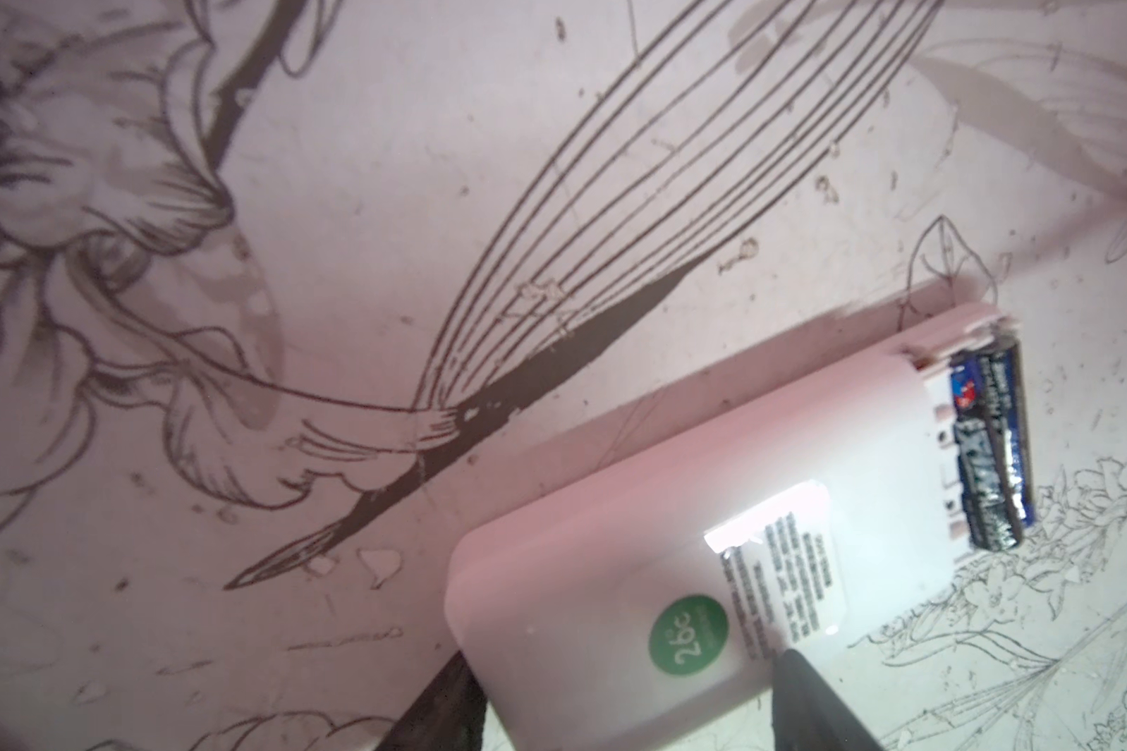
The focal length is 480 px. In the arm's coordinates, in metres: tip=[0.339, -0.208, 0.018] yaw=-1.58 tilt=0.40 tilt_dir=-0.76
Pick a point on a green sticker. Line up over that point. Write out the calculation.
Green sticker: at (687, 639)
Where the gripper would land: (621, 680)
Gap right in the picture ≈ 0.010 m
Gap up in the picture ≈ 0.012 m
Picture right, in the arm's axes = (cos(yaw), sin(yaw)) = (cos(-1.58), sin(-1.58)) = (-0.009, -1.000)
Picture up, in the arm's axes = (-sin(yaw), cos(yaw)) = (1.000, -0.009)
Move = gap right × picture right + gap up × picture up = 0.010 × (-0.009, -1.000) + 0.012 × (1.000, -0.009) = (0.012, -0.010) m
Target = tip + move = (0.339, -0.208) + (0.012, -0.010) = (0.351, -0.218) m
Length of the move = √(0.012² + (-0.010)²) = 0.016 m
Lined up to begin with (within 0.02 m)? 0.016 < 0.02, so yes
